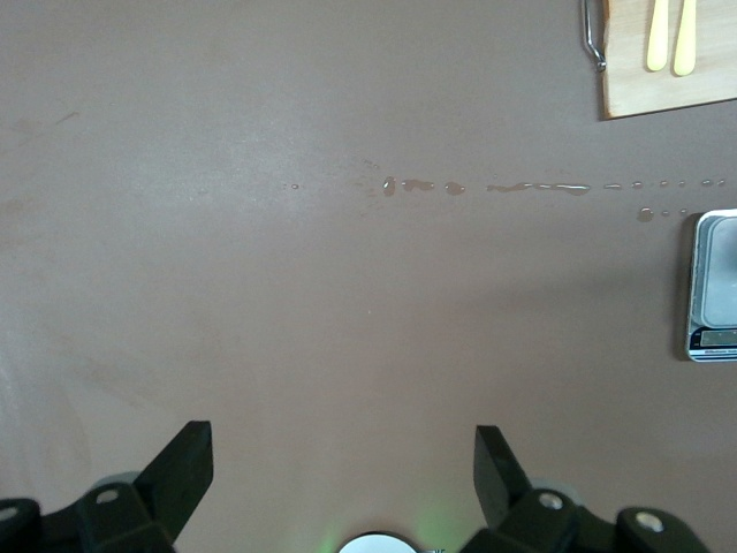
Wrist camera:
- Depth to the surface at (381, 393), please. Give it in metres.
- The camera is 0.656 m from the surface at (381, 393).
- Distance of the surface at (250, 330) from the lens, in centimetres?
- Somewhere near 64.7 cm.
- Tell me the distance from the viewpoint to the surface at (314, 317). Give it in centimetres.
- Depth: 63.8 cm.
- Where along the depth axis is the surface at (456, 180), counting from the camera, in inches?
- That's 23.1 in.
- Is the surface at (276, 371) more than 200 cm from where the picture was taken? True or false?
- False
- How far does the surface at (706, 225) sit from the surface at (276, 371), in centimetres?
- Straight line: 60.5 cm.
